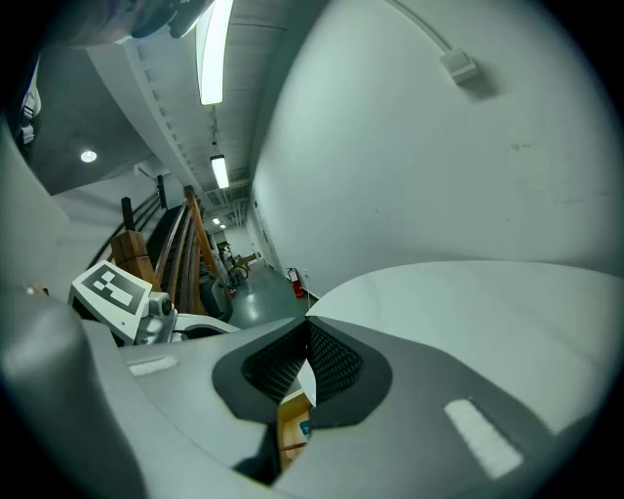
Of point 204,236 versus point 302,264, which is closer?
point 302,264

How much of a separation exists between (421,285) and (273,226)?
231.5 cm

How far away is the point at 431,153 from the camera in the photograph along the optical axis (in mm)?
348

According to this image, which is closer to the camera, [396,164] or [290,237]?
[396,164]

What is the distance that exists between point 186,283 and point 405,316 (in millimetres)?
1779

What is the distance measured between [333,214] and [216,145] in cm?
220.2

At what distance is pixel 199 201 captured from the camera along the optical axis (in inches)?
115.31

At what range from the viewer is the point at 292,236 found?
177.0 cm

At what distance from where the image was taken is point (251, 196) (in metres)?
3.39

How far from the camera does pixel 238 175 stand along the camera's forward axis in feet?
9.56

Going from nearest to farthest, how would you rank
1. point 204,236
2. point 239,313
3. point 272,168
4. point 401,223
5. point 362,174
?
point 401,223
point 362,174
point 272,168
point 239,313
point 204,236

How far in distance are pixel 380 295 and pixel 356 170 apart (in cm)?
58.0

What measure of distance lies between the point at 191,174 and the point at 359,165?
279.5 centimetres

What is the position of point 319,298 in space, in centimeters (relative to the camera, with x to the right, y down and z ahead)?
(10.9, 60.6, 167.9)

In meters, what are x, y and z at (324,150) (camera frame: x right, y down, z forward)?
(0.084, -0.573, 0.782)

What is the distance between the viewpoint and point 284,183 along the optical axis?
1.46m

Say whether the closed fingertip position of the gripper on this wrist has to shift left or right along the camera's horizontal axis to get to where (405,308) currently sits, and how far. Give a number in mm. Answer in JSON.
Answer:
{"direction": "right", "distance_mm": 227}

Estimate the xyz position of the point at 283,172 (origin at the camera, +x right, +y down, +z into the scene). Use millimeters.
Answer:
(-270, -751, 1389)

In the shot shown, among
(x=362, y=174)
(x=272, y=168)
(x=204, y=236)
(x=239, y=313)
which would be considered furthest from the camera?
(x=204, y=236)

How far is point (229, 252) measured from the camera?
3.62 m

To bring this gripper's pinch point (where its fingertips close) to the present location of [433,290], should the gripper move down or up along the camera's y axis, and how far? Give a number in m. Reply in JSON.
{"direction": "down", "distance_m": 0.057}

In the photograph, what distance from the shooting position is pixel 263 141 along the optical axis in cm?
157.7

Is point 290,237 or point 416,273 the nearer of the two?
point 416,273

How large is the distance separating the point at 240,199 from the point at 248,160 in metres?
1.39

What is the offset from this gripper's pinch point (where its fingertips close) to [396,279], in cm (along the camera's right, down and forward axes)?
(28.0, 4.8, 31.7)

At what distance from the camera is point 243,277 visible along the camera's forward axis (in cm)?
354.3

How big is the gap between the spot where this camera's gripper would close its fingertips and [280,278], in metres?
3.17
